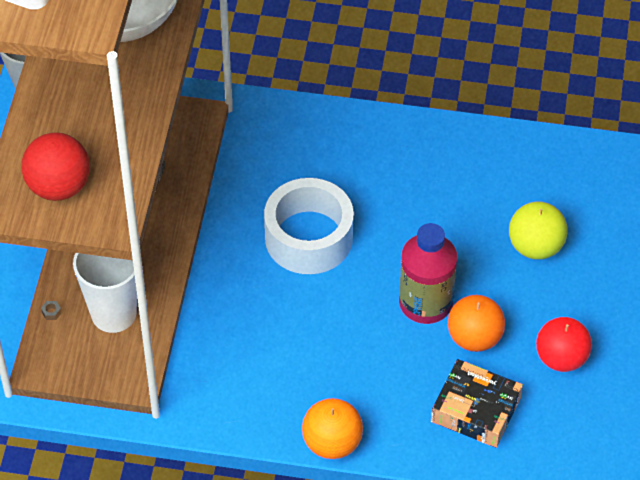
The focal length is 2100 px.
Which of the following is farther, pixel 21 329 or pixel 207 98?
pixel 207 98

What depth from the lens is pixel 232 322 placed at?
235.7cm

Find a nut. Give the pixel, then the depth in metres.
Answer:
(51, 306), 2.347 metres

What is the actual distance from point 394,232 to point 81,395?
41.4 centimetres

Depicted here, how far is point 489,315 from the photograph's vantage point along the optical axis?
7.533 feet

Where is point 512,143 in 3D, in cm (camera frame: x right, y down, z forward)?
(22.9, -11.5, 250.5)

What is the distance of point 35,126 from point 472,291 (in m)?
0.55

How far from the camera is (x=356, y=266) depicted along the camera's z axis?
2.40 metres

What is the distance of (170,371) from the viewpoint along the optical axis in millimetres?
2320

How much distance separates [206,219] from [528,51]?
4.702 ft

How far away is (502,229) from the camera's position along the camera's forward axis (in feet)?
7.98

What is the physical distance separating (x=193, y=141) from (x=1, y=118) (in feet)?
0.78

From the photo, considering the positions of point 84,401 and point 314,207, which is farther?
point 314,207

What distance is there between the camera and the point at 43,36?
180.9 centimetres

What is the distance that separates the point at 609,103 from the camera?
367.6 centimetres

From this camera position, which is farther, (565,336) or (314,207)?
(314,207)

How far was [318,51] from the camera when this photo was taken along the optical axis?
3.74 metres

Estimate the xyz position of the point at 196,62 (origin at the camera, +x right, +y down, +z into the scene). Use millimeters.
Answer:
(-219, -315, 3729)

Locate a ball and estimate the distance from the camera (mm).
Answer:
(55, 166), 2021 mm
